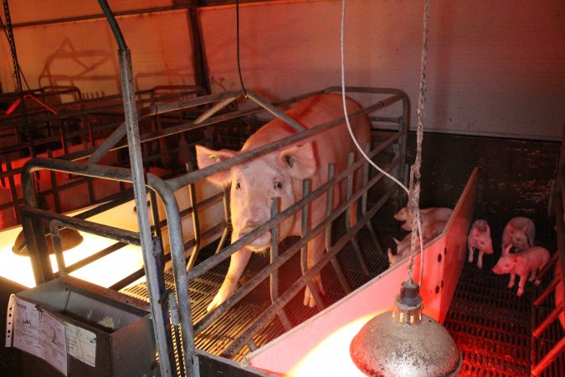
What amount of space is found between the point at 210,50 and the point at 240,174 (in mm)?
3049

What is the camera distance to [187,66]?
5.70 m

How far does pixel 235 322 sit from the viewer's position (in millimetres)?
3219

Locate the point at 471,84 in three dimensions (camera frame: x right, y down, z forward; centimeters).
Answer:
(178, -98, 424)

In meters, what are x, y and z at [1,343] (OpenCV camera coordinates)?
(-1.38, 0.76, 2.20)

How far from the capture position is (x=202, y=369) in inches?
60.5

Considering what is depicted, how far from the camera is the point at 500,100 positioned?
164 inches

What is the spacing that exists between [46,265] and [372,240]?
330 centimetres

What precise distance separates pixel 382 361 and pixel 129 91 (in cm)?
103

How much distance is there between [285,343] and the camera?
153 centimetres

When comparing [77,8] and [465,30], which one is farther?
[77,8]

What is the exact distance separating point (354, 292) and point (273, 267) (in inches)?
26.3

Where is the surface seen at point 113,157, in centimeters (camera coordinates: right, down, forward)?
(-229, -42, 609)

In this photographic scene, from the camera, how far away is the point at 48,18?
6965mm

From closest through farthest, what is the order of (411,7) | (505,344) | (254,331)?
(254,331) < (505,344) < (411,7)

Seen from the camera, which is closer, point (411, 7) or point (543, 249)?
point (543, 249)

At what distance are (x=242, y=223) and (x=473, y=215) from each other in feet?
9.27

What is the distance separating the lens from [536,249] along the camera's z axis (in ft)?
11.5

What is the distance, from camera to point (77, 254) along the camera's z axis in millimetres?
3076

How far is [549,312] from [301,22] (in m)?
3.57

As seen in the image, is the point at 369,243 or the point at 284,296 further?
the point at 369,243

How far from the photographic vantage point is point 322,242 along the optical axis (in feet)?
11.7

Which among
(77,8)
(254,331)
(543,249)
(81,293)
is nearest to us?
(81,293)
